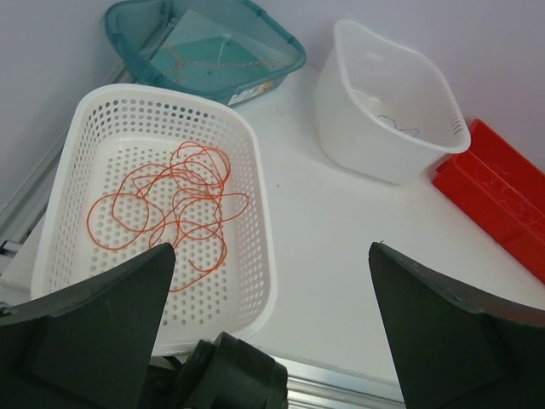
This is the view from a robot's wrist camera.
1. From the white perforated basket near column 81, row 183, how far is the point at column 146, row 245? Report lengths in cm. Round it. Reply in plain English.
The distance is about 11 cm.
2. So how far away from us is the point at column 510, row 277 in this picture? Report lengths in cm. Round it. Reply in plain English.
It's about 68 cm away.
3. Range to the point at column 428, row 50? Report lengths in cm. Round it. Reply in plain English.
The depth is 77 cm.
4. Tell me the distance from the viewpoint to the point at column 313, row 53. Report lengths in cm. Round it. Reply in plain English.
About 84 cm.
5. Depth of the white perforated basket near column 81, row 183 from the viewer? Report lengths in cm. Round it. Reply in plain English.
It's 42 cm away.
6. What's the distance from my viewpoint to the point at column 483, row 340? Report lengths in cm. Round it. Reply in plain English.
Maybe 7 cm.
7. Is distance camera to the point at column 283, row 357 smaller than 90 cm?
yes
